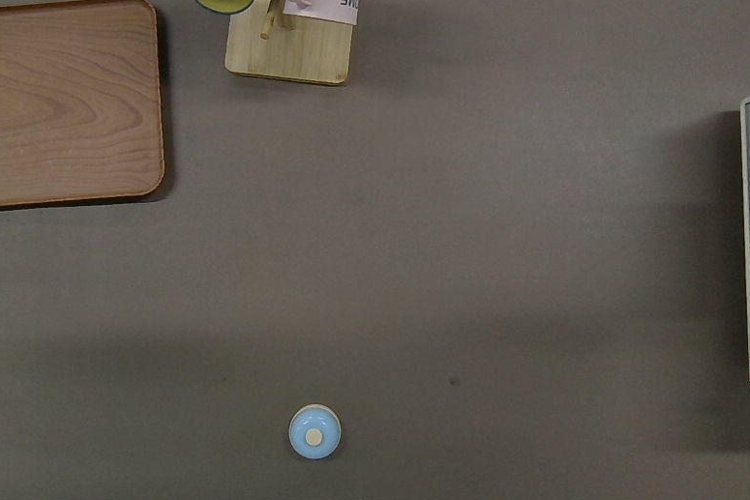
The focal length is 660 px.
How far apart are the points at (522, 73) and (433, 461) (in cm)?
51.3
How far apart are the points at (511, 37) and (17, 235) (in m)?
0.691
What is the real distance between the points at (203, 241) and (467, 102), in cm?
38.9
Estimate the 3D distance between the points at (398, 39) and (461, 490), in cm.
58.3
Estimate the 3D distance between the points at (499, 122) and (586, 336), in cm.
29.7
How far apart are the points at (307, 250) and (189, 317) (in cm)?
17.3
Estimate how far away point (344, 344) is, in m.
0.842
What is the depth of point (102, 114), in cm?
85.4
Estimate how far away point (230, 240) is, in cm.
84.8
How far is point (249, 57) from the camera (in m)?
0.863
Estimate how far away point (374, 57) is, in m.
0.876
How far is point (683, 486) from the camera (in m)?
0.822
